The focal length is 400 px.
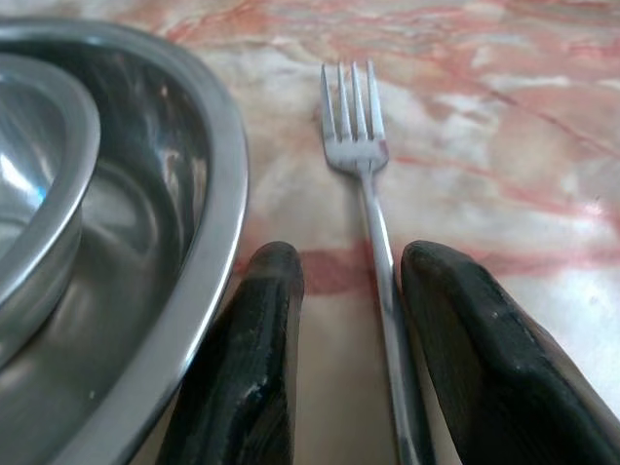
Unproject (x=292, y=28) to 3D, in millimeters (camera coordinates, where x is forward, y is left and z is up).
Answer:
(219, 10, 115)

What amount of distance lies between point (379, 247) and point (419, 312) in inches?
1.06

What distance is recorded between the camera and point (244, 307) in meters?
0.072

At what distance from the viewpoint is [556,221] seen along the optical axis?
125mm

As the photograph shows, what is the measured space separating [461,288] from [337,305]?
41 mm

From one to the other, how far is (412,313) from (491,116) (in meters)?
0.103

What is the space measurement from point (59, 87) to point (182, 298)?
0.267 feet

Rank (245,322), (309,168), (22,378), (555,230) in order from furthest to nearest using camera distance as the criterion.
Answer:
(309,168) > (555,230) > (22,378) > (245,322)

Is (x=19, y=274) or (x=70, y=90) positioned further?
(x=70, y=90)

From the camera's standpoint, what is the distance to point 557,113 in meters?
0.159

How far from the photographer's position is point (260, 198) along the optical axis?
0.446ft

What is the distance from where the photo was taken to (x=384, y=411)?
0.088 meters

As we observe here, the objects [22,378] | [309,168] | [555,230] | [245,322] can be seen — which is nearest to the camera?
[245,322]

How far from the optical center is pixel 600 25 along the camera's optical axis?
204 millimetres

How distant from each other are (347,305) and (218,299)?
50 mm

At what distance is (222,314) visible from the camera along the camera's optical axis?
74mm

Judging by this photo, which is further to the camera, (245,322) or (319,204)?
(319,204)

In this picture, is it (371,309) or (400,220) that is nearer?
(371,309)

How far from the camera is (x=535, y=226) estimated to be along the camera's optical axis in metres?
0.124

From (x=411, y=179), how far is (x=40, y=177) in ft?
0.392

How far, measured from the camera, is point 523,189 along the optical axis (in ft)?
0.440

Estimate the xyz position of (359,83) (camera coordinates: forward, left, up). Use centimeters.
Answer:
(17.9, -2.2, 6.8)

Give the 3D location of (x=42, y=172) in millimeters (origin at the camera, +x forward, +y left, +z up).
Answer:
(117, 80, 18)
